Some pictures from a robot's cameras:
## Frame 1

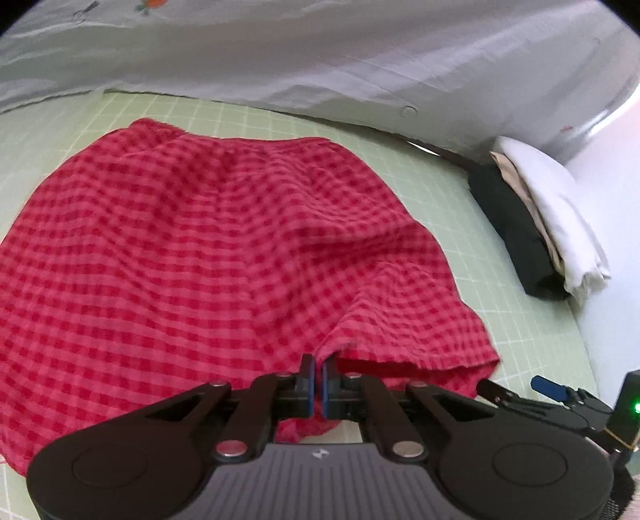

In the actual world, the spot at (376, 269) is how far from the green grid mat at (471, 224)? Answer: 32.8 centimeters
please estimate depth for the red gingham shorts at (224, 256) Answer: 21.2 centimeters
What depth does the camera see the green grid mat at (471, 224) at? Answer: 47.5 centimeters
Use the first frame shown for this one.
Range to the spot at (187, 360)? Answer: 15.8 centimeters
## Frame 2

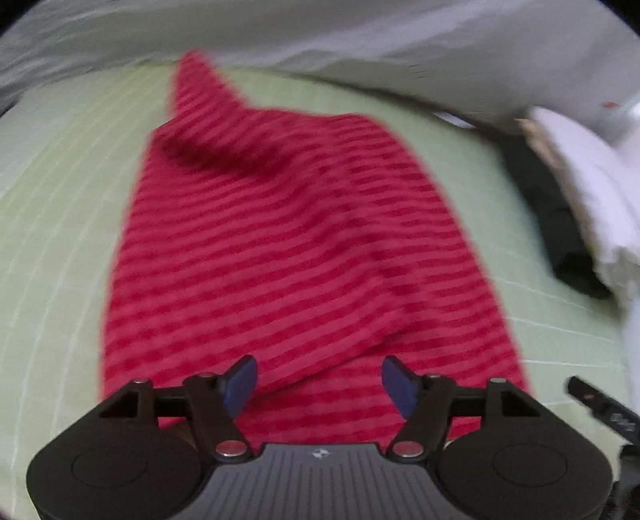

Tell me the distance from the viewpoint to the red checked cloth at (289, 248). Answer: 23.4 centimeters
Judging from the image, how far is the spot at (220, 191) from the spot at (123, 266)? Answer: 11.0 centimeters
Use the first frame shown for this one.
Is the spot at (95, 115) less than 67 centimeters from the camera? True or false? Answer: true
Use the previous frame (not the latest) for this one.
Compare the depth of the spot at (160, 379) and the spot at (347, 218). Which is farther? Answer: the spot at (347, 218)
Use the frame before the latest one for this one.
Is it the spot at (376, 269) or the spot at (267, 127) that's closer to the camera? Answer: the spot at (376, 269)
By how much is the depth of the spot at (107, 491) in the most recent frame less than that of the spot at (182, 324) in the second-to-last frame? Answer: 13.6 centimeters
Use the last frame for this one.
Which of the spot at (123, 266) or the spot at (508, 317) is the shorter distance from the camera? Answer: the spot at (123, 266)
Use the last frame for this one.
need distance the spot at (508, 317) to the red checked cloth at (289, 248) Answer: 24.2 centimeters
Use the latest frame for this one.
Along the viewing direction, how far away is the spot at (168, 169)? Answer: 24.4 centimeters
